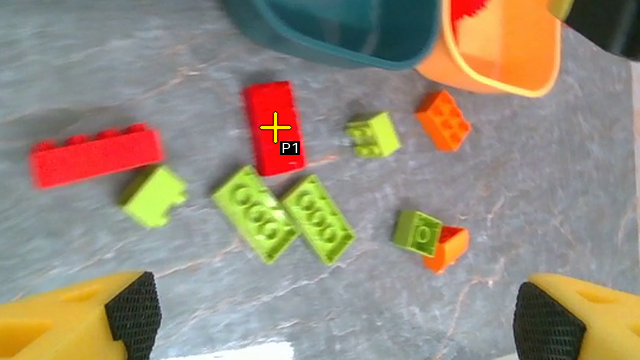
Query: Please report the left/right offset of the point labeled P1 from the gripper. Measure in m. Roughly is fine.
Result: Left by 0.04 meters.
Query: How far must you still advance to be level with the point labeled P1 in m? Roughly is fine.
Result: 0.22 meters.
